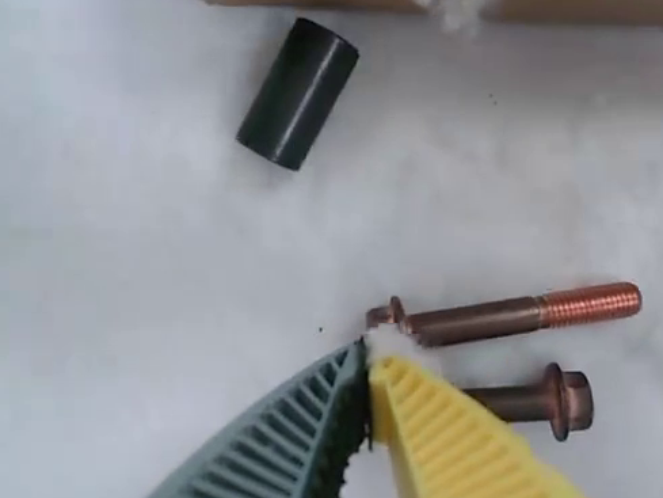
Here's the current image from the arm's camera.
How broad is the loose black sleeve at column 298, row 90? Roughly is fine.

2 cm

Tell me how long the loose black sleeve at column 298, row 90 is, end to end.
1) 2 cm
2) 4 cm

2

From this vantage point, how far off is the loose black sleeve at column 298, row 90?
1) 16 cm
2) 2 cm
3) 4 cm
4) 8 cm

1

